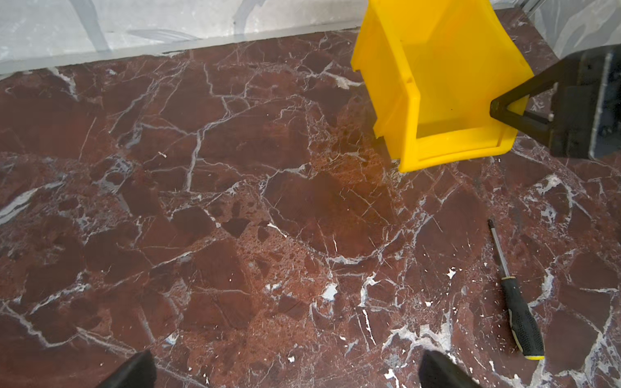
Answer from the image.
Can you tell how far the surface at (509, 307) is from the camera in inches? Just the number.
13.4
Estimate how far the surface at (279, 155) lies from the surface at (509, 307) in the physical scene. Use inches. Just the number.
12.9
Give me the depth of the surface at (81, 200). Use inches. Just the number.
11.5
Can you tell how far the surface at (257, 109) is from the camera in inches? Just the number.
15.3
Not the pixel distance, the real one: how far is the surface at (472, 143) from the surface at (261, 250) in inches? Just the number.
9.5
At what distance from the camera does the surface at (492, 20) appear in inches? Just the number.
11.8
